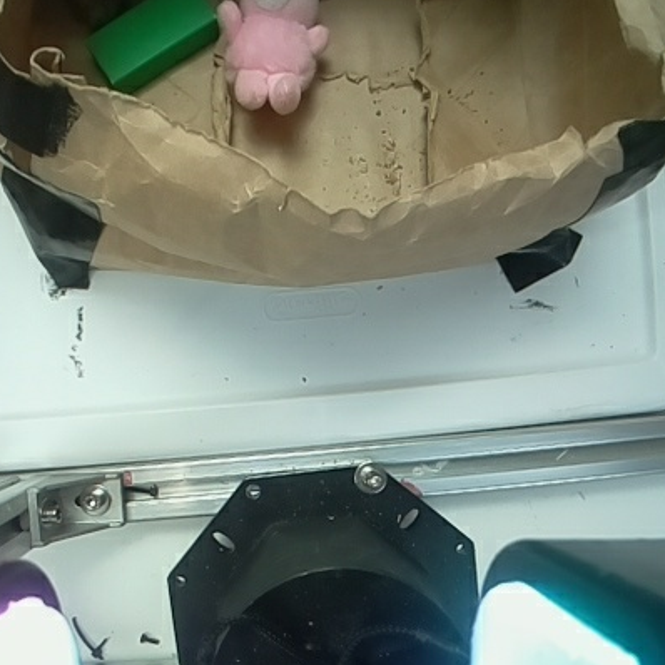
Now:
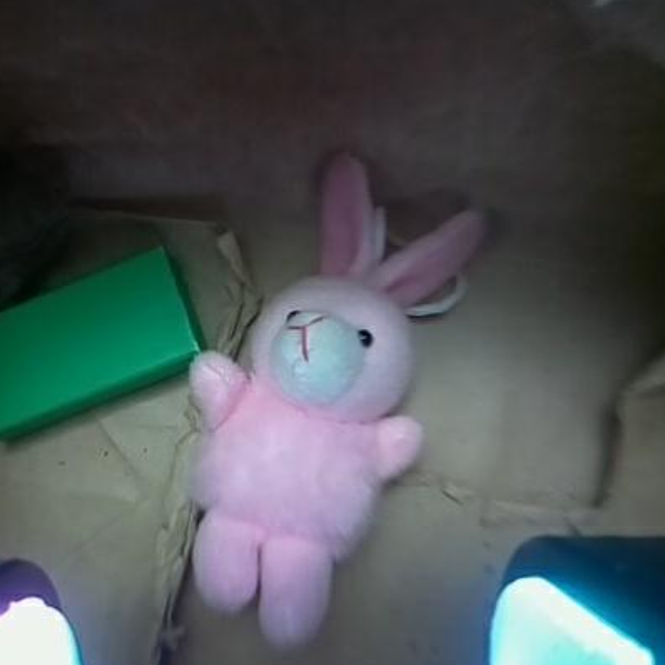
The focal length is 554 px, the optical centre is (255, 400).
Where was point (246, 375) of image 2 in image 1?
[241, 10]
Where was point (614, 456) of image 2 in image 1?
[425, 43]
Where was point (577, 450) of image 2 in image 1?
[407, 45]
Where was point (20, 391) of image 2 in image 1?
[131, 55]
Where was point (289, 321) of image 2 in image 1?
out of view
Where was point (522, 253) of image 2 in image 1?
out of view
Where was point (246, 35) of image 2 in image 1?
out of view
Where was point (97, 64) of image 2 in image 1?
out of view
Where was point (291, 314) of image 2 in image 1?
out of view
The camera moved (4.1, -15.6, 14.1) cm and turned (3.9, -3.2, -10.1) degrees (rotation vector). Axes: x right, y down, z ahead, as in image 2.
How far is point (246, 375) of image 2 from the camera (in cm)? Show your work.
In image 1: (241, 10)
Lens distortion: too large to triangulate
Estimated depth ≈ 12.3 cm
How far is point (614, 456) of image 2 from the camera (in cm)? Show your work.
In image 1: (425, 43)
Lens distortion: too large to triangulate
Estimated depth ≈ 13.1 cm
